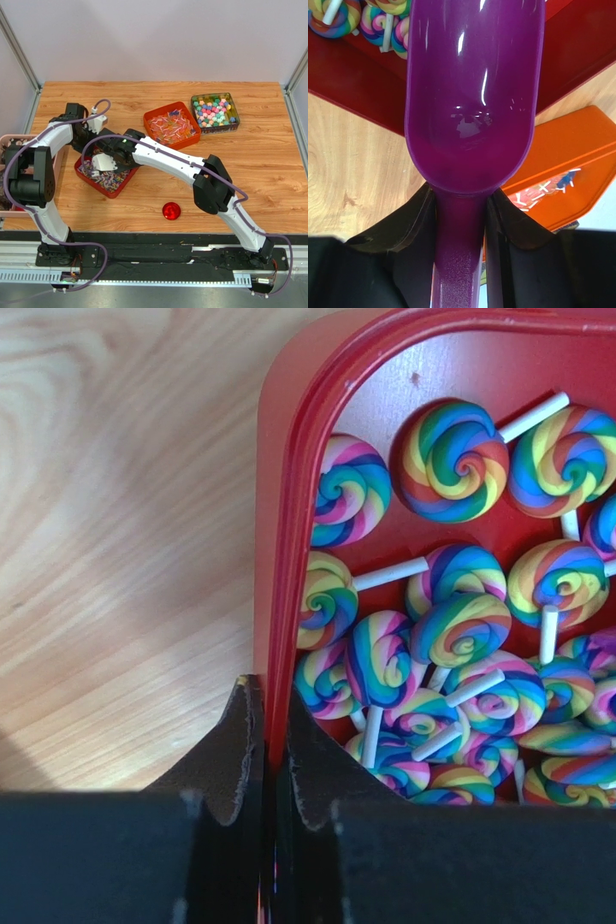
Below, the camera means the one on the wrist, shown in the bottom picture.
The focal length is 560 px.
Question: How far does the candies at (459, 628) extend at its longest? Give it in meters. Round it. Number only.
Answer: 0.03

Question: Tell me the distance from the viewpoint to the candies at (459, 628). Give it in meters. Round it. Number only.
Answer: 0.15

